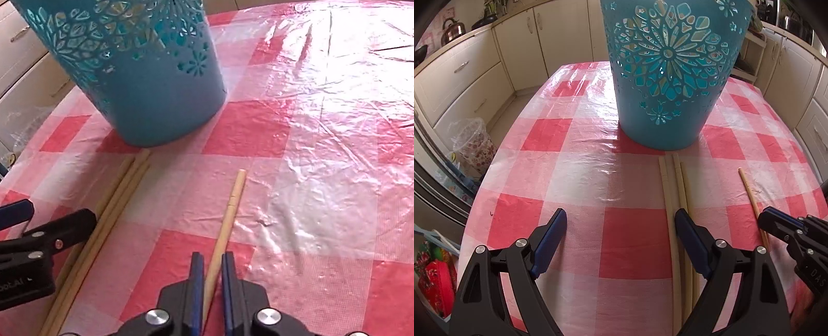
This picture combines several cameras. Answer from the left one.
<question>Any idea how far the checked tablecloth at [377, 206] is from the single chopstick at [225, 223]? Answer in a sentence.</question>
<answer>The 3D distance between the checked tablecloth at [377, 206] and the single chopstick at [225, 223] comes to 78 millimetres.</answer>
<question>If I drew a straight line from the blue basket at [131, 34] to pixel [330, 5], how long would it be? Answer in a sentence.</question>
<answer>In the real scene, the blue basket at [131, 34] and pixel [330, 5] are separated by 273 millimetres, point to point.</answer>
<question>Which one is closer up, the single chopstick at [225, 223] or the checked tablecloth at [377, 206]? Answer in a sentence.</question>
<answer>Comparing how far the single chopstick at [225, 223] and the checked tablecloth at [377, 206] are from the camera, the nearer is the checked tablecloth.</answer>
